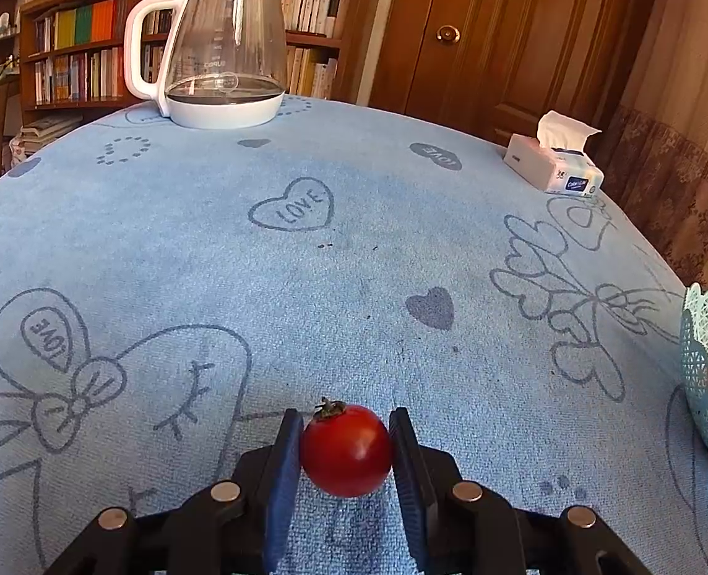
Find the distance between the blue tablecloth near 226,260 and the camera. (in inches) 8.4 inches
Find the distance between the tissue box near 554,167 and the camera. (in inches) 16.4 inches
Find the distance between point 499,13 and the camera. (in inches) 36.8 inches
Find the distance between point 491,444 and the camera. (in inches) 6.1 inches
